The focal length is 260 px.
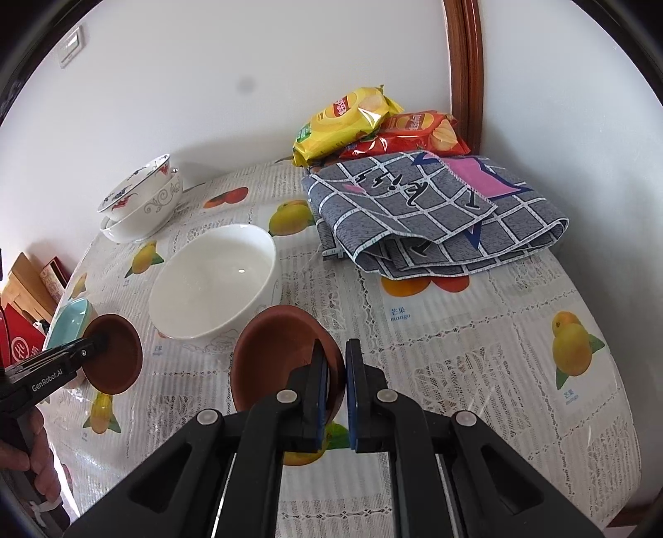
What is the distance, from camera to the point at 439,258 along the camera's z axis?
0.211 metres

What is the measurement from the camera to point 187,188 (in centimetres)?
48.1

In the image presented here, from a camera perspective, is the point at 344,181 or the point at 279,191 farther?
the point at 279,191

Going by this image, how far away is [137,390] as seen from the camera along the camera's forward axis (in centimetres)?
18.6

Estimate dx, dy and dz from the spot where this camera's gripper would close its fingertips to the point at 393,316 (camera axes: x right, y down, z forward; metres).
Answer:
(0.046, -0.008, 0.077)

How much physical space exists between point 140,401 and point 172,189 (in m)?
0.337

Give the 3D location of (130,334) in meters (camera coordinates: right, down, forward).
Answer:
(-0.177, 0.045, 0.163)

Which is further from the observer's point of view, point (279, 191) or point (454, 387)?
point (279, 191)

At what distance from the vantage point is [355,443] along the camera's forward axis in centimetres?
6.7

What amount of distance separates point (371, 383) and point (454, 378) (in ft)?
0.362

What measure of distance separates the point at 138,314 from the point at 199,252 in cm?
13.9

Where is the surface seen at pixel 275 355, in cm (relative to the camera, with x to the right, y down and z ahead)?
(-3.2, 3.8, 12.7)

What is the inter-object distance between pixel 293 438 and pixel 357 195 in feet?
0.758

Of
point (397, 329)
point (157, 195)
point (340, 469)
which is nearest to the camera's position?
point (340, 469)

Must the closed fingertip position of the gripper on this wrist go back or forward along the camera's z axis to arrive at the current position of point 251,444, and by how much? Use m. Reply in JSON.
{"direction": "back", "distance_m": 0.074}

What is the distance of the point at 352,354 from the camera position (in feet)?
0.347

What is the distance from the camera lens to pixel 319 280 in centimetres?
24.1

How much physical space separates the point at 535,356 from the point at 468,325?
6.9 centimetres

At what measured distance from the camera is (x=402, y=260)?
0.210m

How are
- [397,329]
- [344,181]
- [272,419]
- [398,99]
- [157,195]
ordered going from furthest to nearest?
1. [398,99]
2. [157,195]
3. [344,181]
4. [397,329]
5. [272,419]

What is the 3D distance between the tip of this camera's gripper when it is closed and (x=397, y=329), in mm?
85

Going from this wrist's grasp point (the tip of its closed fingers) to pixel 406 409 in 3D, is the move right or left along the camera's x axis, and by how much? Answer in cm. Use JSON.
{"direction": "right", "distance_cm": 2.1}

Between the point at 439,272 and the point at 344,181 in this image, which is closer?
the point at 439,272

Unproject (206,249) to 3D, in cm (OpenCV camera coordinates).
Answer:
(-12.8, -3.2, 22.6)

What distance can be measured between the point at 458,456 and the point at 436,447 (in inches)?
0.44

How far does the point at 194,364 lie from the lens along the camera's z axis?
20.2 cm

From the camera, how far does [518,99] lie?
0.275 metres
